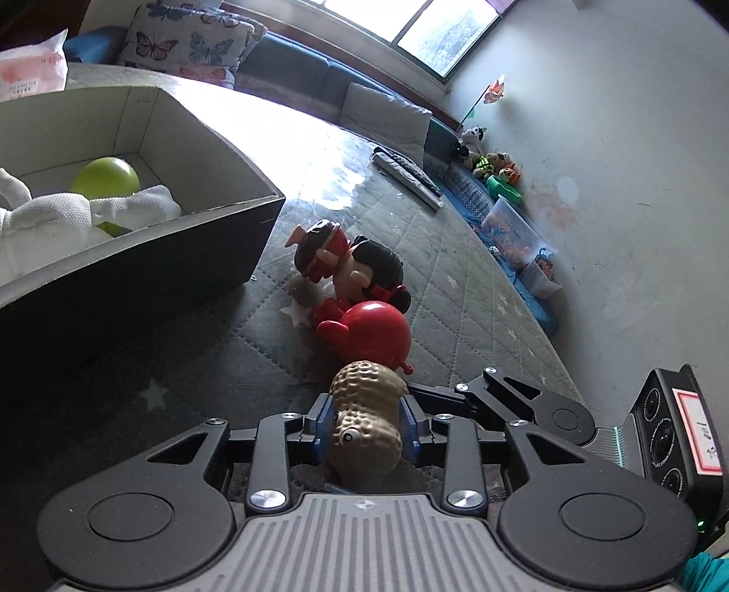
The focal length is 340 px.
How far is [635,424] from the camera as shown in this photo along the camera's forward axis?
0.453ft

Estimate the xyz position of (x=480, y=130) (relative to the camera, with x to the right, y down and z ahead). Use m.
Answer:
(0.868, -1.438, 2.186)

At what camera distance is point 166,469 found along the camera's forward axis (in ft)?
0.203

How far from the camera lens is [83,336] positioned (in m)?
0.111

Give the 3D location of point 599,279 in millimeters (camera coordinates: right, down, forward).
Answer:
(1346, -229, 1614)

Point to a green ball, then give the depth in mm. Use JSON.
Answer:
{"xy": [104, 178], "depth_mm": 138}

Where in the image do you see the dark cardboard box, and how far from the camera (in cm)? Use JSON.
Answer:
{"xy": [137, 282], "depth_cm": 12.1}

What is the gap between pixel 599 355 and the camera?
1.586 meters

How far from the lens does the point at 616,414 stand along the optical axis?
144.9 cm

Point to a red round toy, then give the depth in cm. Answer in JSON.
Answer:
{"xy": [368, 332], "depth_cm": 20.3}

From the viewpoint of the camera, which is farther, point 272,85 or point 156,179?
point 272,85

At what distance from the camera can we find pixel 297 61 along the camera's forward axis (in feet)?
4.613

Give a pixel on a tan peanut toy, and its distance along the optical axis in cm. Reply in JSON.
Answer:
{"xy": [365, 409], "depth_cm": 16.0}

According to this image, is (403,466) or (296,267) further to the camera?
(296,267)

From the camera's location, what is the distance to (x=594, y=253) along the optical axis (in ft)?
5.369

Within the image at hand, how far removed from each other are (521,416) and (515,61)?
2988 millimetres

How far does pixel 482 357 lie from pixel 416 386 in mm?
168

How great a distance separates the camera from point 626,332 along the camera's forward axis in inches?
57.52

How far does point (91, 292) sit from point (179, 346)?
7.4cm

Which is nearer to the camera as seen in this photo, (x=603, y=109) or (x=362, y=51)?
(x=603, y=109)

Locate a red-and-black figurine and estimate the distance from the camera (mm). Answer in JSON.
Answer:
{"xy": [351, 264], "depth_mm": 237}

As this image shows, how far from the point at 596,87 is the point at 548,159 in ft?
2.354
